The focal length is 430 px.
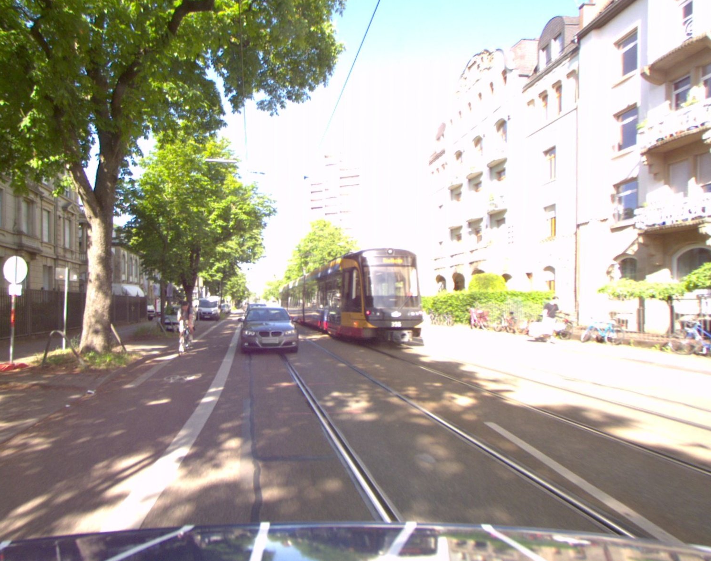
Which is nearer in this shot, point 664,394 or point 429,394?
point 429,394

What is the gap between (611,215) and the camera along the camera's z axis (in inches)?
988

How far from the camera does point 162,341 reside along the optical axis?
55.6 feet

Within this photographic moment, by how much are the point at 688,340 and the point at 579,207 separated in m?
14.7

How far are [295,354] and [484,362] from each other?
5249mm

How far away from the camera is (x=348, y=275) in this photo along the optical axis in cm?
1521

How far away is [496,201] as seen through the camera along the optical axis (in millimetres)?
32856

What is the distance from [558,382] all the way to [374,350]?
6208mm

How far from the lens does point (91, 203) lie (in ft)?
30.4

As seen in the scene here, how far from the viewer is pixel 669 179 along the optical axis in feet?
71.6

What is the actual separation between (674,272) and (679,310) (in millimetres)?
1685

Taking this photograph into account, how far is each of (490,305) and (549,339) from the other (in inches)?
305

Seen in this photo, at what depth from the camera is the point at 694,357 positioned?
45.0ft

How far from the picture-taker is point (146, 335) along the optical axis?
688 inches

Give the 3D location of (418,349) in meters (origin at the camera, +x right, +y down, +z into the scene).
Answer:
(1.90, 2.40, 15.40)

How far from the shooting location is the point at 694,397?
28.7ft

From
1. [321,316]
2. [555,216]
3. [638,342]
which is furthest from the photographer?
[555,216]

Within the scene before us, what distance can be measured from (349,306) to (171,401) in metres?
8.86

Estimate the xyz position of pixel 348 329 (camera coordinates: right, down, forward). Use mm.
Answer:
(-441, 1709, 15232)

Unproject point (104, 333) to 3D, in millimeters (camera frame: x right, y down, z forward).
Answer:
(-6259, 1289, 9577)

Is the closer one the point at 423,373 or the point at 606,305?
the point at 423,373

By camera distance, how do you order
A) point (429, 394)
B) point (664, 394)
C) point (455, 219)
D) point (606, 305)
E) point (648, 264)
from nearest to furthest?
point (429, 394) < point (664, 394) < point (648, 264) < point (606, 305) < point (455, 219)
